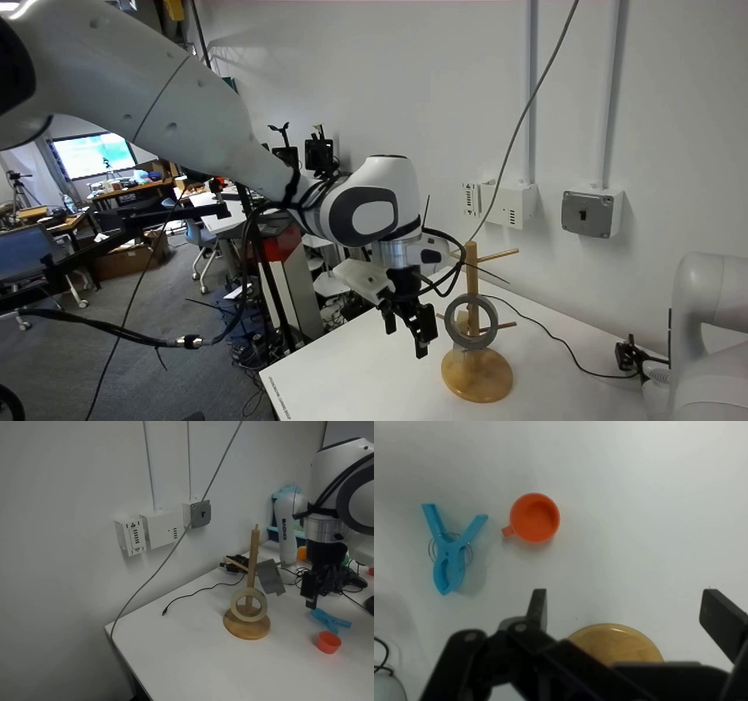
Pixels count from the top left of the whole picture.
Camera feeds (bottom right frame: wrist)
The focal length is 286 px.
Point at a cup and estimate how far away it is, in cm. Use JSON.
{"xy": [535, 519], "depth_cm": 35.2}
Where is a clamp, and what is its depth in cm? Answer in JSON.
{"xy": [449, 552], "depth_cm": 36.5}
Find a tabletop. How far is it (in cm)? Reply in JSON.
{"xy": [647, 530], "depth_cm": 35.9}
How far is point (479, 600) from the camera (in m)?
0.402
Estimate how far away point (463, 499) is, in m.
0.369
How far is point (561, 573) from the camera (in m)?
0.381
